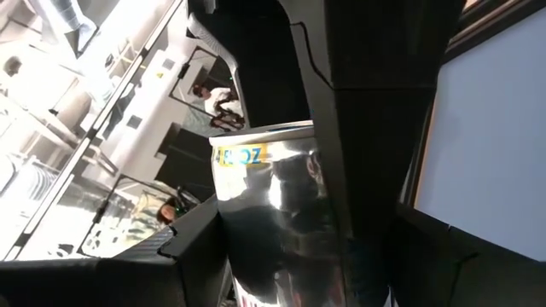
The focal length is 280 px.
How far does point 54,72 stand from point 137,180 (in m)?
1.524

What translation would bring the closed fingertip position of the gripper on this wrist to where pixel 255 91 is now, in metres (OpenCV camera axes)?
(-0.019, -0.049, 0.018)

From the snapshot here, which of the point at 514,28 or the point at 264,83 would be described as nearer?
the point at 264,83

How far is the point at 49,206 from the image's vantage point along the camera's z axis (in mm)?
3098

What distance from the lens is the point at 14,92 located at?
2.740 meters

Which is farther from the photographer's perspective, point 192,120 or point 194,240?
point 192,120

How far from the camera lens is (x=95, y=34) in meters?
3.041

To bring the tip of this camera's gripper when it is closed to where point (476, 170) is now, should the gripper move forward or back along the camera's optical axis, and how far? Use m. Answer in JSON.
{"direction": "forward", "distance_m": 0.262}

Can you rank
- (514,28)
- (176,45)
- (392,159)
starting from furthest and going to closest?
(176,45), (514,28), (392,159)

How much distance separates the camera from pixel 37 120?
296.0cm

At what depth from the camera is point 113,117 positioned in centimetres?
357.8

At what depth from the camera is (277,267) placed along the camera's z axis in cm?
8.4

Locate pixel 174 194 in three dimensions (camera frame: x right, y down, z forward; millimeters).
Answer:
(-1339, 508, 3657)

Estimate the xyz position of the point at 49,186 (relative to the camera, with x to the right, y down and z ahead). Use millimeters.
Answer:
(-2595, 342, 3131)

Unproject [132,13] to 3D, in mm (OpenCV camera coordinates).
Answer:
(-1703, -1709, 3261)

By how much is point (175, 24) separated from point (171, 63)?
53.0 centimetres

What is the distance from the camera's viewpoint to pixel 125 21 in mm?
3239

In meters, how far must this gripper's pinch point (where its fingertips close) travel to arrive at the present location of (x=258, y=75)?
0.061

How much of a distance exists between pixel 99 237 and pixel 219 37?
13.391ft

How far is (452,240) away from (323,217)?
32 millimetres

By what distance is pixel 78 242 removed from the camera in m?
3.356

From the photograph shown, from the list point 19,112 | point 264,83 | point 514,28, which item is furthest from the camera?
point 19,112

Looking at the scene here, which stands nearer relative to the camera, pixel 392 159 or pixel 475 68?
pixel 392 159

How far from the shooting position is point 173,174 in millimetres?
3768

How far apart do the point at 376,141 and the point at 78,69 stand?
12.622ft

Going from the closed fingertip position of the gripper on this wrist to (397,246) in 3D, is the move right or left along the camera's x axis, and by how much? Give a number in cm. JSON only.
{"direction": "right", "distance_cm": 2.7}

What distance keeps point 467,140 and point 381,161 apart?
43.0 cm
